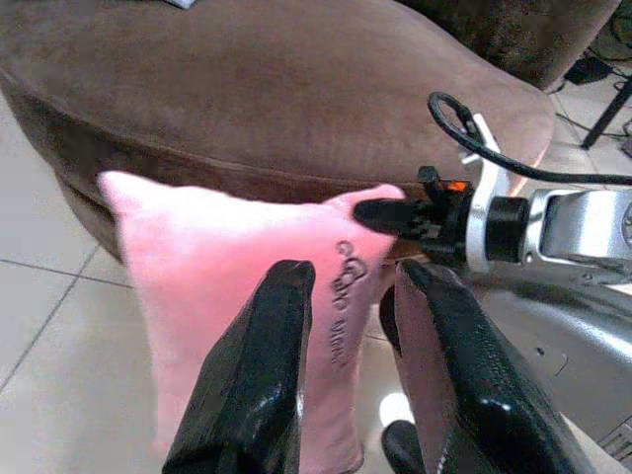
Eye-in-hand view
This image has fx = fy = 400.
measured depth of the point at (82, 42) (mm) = 398
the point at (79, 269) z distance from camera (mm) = 689
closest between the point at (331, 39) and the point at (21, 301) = point at (331, 39)
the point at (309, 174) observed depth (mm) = 390
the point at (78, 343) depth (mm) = 607
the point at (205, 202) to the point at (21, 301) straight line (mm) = 476
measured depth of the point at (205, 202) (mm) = 376
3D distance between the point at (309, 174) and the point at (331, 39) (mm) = 178
